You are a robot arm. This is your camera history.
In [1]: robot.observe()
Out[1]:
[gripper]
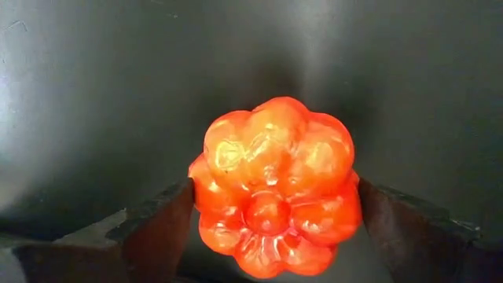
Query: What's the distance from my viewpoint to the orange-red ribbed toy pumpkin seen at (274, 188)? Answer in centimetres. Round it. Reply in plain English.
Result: Roughly 10 cm.
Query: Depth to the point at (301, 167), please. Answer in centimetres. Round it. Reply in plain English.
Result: Looks like 9 cm.
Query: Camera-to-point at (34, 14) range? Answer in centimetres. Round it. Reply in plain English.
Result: That's 14 cm.
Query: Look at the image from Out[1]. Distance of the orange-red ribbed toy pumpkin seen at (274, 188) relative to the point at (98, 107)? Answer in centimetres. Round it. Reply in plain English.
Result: 12 cm
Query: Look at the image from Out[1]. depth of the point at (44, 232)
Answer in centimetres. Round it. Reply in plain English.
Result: Maybe 18 cm.
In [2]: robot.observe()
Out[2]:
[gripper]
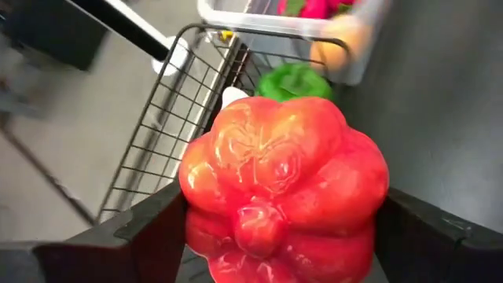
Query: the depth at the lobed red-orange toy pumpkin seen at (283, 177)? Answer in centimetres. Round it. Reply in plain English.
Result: The lobed red-orange toy pumpkin seen at (283, 177) sits about 8 cm away.
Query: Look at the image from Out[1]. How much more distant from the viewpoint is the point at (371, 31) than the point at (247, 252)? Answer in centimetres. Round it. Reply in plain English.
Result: Close to 2 cm.
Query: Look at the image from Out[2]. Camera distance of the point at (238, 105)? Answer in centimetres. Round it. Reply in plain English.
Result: I'd estimate 9 cm.
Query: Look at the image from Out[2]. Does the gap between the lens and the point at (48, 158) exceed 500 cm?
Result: no
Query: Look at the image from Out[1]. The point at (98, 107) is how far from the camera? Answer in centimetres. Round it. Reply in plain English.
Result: I'd estimate 15 cm.
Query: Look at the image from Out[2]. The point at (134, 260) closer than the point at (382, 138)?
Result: yes
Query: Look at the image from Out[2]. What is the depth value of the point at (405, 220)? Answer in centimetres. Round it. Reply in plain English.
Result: The camera is 8 cm from the point at (405, 220).
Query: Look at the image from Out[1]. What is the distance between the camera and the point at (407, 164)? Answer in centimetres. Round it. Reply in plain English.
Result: The depth is 15 cm.
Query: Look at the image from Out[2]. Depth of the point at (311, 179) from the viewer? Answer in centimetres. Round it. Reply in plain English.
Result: 8 cm from the camera.
